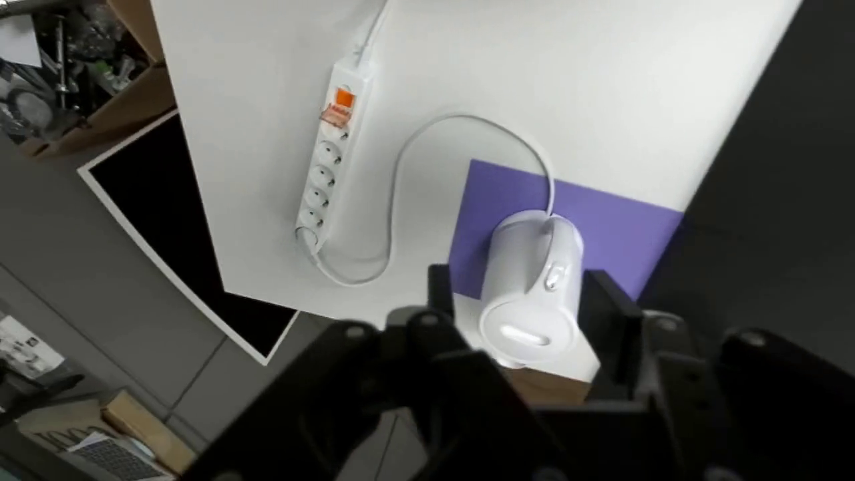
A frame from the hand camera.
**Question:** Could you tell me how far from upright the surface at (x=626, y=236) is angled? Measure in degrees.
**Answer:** 90 degrees

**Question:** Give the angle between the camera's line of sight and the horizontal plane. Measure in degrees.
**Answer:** 50 degrees

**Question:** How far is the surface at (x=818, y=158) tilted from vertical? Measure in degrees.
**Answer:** 89 degrees

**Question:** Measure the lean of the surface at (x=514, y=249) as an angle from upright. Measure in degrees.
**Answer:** 0 degrees

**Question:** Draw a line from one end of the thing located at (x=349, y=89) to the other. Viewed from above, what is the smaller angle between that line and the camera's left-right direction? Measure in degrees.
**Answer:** 69 degrees

